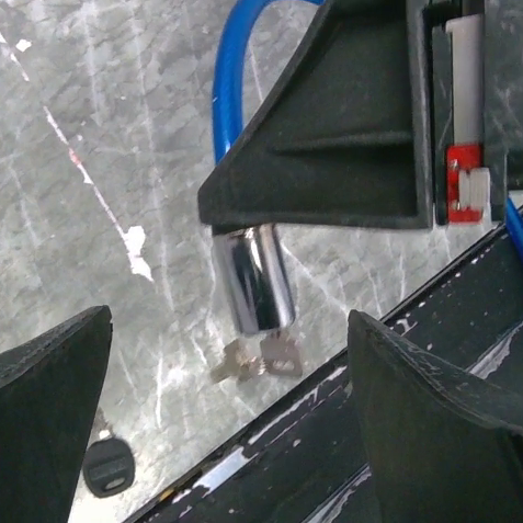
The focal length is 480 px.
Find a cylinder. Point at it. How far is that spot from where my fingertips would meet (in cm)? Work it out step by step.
Where the fingertips would meet: pixel (228, 318), depth ≈ 14.9 cm
Cylinder: pixel (247, 248), depth ≈ 16.7 cm
Ahead = object depth - fingertip depth = 16.7 - 14.9 = 1.8 cm
Right of the fingertips ≈ 0.6 cm
Down from the fingertips ≈ -2.3 cm
Distance = √(ahead² + right² + down²) = √(1.8² + 0.6² + (-2.3)²) = 3.0 cm
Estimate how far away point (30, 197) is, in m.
0.257
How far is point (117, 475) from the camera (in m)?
0.249
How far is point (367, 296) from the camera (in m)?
0.320
